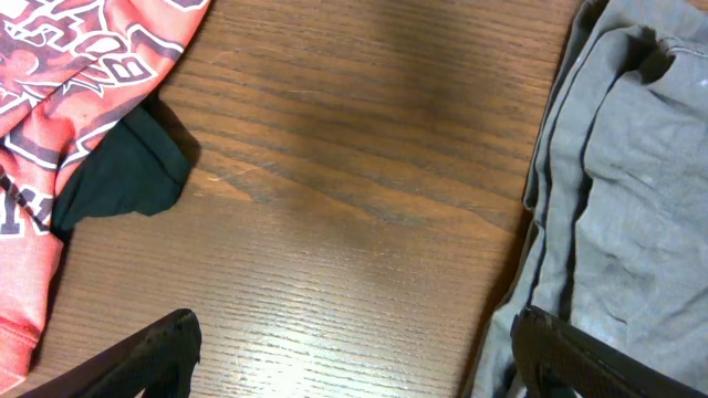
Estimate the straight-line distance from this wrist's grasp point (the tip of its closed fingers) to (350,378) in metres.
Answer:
0.13

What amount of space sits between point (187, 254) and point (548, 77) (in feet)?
0.79

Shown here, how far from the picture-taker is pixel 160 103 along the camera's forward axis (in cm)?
21.2

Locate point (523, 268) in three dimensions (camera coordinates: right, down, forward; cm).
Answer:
(9.7, 4.0, 20.9)

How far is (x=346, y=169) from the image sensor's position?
0.21 metres

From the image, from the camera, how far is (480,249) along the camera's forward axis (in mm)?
210

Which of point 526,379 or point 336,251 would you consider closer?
point 526,379

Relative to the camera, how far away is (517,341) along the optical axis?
0.09 metres

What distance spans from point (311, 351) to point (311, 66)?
167mm

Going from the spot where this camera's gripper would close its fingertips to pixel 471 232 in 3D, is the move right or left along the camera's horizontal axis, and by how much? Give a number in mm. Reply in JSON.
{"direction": "right", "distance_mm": 68}

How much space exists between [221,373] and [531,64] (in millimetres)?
258

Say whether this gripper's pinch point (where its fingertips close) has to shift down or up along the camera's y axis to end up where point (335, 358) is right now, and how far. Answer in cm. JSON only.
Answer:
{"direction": "down", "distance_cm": 5.7}

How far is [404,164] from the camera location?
0.21 m

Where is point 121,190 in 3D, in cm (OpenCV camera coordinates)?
(-12.7, -0.5, 19.2)

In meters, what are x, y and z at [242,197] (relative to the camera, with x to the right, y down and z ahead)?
(-0.066, -0.001, 0.210)

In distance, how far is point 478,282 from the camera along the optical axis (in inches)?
8.22

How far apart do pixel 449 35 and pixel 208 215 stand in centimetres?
18.0

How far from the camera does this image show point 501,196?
0.21 metres

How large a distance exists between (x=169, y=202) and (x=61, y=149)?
0.06m

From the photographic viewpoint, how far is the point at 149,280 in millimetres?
206

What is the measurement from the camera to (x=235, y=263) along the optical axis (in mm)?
208

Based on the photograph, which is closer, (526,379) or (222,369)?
(526,379)

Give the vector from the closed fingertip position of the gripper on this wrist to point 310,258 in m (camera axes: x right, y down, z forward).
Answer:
(-0.026, 0.000, 0.113)

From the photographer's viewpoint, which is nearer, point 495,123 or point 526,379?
point 526,379

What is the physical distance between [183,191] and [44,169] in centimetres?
6.7
